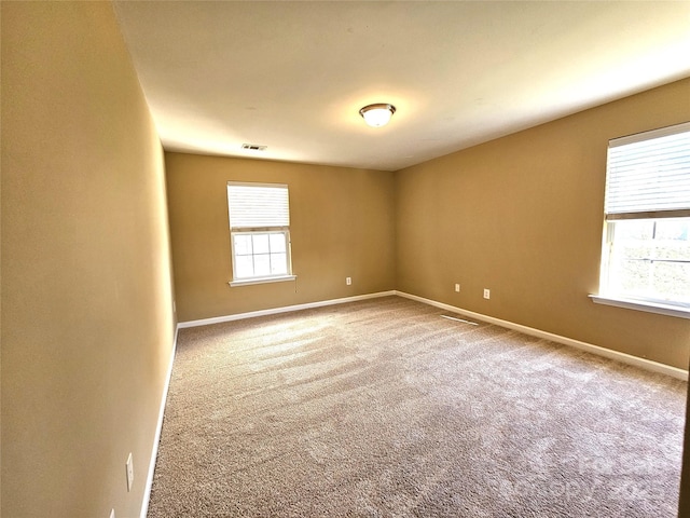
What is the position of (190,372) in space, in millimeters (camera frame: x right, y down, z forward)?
(-1442, 1060, 2723)

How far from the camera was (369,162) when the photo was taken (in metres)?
4.67

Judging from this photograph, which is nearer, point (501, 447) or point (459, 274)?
point (501, 447)

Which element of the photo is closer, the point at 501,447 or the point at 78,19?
the point at 78,19

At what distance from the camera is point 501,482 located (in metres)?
1.49

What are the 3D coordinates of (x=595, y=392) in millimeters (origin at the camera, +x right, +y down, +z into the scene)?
(1936, 1028, 2256)

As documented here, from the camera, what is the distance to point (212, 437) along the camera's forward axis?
73.9 inches

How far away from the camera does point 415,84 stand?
2168 mm

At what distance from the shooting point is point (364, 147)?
3.78 metres

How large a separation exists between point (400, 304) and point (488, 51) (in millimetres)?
3682

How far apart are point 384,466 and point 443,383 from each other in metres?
1.04

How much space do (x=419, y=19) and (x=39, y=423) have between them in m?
2.09

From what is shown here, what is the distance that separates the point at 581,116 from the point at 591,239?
1.20 m

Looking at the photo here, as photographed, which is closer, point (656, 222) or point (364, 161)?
point (656, 222)

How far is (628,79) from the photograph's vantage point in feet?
7.27

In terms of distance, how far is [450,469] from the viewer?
5.18 ft

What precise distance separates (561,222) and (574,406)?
6.02ft

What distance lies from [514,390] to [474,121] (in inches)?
99.4

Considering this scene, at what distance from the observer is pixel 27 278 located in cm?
61

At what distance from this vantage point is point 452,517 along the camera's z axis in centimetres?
132

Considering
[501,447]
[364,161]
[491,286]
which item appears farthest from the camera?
[364,161]

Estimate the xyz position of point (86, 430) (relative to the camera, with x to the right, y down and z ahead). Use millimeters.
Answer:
(-744, 493, 842)

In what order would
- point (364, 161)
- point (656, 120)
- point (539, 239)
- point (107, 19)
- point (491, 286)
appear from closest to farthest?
1. point (107, 19)
2. point (656, 120)
3. point (539, 239)
4. point (491, 286)
5. point (364, 161)
